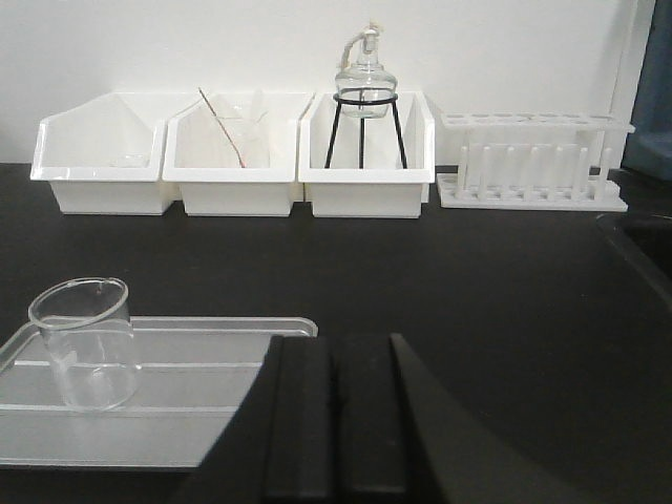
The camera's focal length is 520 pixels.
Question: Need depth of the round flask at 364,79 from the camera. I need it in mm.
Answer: Looks like 631 millimeters.

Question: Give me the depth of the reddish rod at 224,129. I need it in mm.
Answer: I'd estimate 705 millimeters.

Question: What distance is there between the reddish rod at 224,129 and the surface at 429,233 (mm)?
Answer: About 316 millimeters, straight-line.

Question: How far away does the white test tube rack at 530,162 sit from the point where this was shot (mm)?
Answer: It's roughly 652 millimeters from the lens.

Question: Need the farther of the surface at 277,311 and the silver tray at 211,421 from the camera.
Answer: That's the surface at 277,311.

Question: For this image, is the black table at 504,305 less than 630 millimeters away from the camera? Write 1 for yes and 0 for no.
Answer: 1

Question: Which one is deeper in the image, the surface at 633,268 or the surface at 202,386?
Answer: The surface at 633,268 is the farther one.

